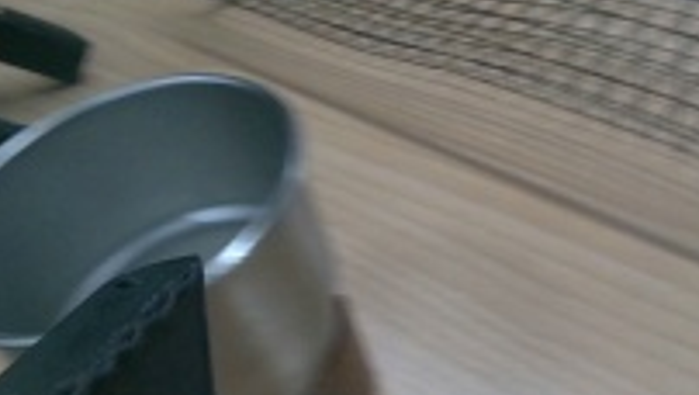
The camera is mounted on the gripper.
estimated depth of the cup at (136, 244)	20.1 centimeters
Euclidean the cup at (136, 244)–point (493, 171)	12.0 centimeters
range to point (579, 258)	21.9 centimeters
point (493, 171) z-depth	25.7 centimeters
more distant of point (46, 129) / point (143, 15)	Point (143, 15)
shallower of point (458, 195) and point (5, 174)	Point (5, 174)
